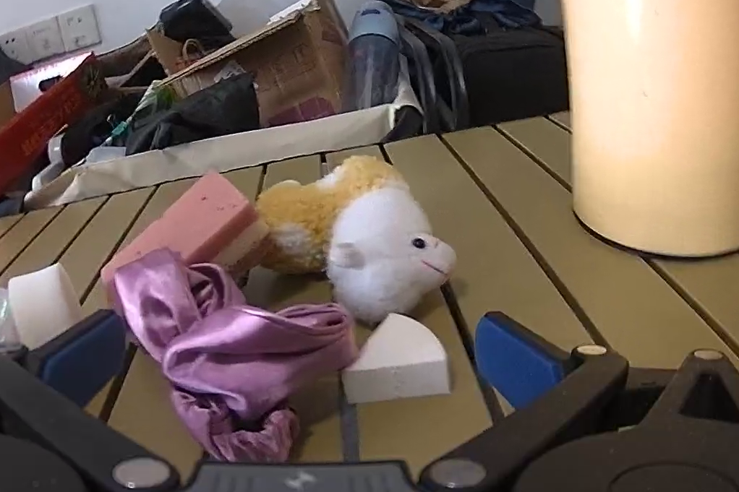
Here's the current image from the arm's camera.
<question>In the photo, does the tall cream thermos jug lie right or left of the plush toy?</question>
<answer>right</answer>
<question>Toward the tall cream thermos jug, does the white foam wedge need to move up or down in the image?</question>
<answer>up</answer>
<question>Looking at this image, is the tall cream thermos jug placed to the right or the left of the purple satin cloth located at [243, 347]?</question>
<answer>right</answer>
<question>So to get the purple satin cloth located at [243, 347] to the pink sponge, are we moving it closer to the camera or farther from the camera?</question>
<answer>farther</answer>
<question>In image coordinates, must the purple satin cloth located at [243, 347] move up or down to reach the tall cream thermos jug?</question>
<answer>up</answer>
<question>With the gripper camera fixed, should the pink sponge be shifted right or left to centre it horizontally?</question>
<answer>right</answer>
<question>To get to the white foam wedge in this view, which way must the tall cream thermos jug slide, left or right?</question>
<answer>left</answer>
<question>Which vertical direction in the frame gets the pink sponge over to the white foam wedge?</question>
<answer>down</answer>
